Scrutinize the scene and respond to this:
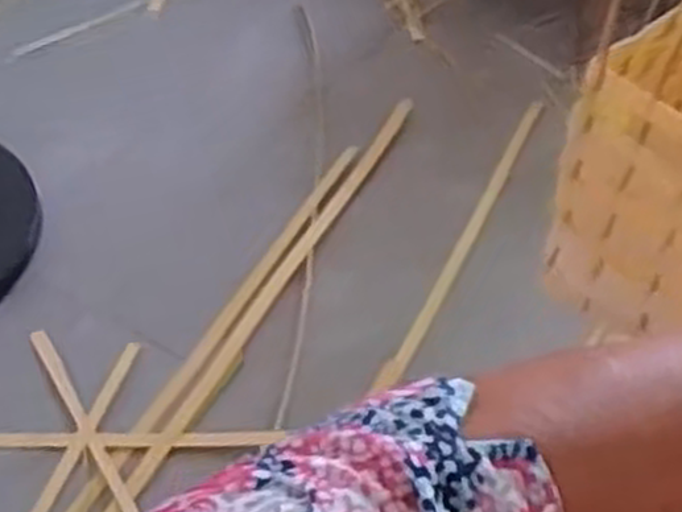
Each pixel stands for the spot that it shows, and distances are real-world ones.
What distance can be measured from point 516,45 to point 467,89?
12.8 centimetres

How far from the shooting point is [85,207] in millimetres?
1285

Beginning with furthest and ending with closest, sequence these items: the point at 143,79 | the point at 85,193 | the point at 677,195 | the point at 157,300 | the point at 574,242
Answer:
1. the point at 143,79
2. the point at 85,193
3. the point at 157,300
4. the point at 574,242
5. the point at 677,195

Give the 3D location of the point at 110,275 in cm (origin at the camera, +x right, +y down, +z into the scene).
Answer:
(-26.7, 2.2, 120.1)

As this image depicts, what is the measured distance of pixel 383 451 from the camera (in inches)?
10.37

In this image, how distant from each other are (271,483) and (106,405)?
88.9 cm

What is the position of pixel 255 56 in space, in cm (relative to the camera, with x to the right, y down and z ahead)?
(-12.6, -29.1, 153.3)

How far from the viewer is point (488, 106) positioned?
1431 millimetres

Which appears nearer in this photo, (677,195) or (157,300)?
(677,195)

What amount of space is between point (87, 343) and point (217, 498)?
0.921 m

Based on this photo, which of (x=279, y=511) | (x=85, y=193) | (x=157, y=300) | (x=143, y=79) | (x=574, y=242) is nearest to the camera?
(x=279, y=511)

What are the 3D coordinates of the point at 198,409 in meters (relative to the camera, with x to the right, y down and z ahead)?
(-0.151, 0.163, 1.100)

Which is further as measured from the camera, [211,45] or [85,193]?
[211,45]

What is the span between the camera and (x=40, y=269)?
120.8 cm

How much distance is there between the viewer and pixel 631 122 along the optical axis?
586mm

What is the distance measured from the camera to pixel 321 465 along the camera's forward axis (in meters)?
0.262

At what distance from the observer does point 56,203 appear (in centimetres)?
128.7

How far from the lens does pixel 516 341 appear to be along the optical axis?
41.12 inches

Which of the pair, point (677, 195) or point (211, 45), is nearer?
point (677, 195)

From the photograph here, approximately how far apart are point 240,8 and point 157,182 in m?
0.416

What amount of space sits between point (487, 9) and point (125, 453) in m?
0.917

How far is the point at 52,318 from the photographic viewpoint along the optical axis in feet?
3.815

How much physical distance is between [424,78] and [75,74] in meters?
0.500
